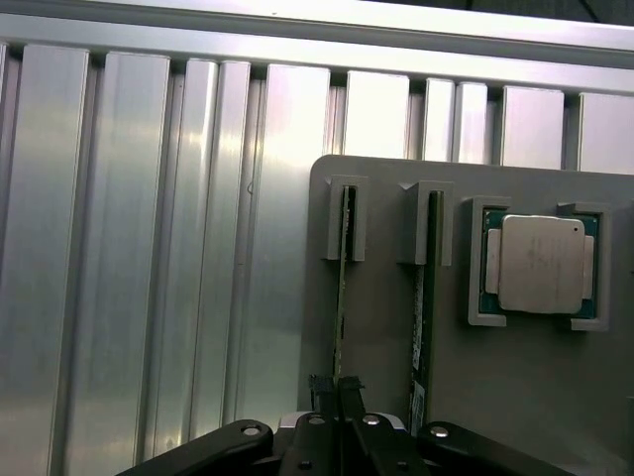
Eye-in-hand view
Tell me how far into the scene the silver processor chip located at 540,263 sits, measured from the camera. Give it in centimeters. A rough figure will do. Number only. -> 17
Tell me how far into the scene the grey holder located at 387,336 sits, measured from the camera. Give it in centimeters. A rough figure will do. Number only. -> 18
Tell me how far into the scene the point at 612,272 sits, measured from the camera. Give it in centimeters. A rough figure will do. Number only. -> 19
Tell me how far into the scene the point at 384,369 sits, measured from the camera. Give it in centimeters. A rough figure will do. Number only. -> 18
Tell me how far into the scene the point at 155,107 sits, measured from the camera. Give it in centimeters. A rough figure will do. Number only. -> 19
